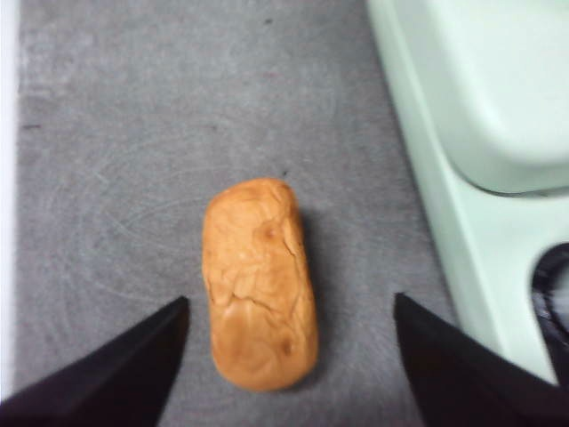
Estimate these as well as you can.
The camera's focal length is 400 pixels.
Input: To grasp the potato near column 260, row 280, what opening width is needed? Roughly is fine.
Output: About 0.04 metres
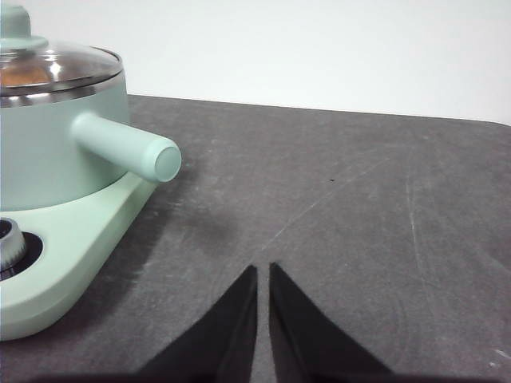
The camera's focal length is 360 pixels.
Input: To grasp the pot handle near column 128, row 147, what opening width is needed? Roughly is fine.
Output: About 0.03 metres
